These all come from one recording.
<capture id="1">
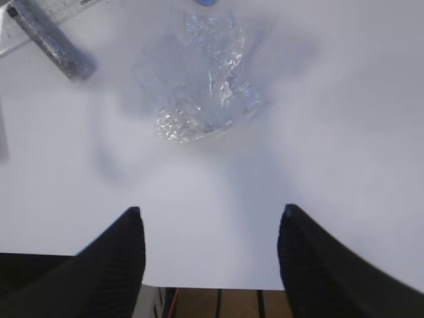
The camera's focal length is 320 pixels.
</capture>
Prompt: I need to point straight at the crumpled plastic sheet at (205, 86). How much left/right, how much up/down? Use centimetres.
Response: 0.1 left, 2.2 up

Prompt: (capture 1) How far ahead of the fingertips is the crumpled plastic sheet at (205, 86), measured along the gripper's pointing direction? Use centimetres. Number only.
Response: 10.6

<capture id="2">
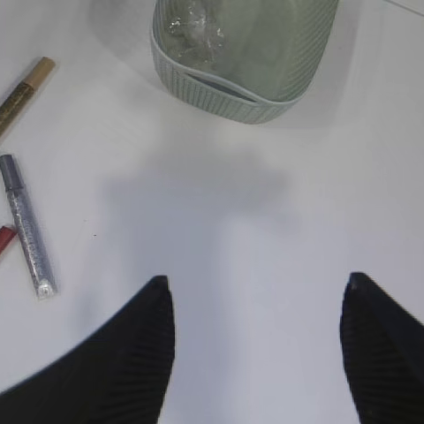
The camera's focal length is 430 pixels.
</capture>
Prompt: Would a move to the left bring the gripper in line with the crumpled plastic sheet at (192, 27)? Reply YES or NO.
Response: YES

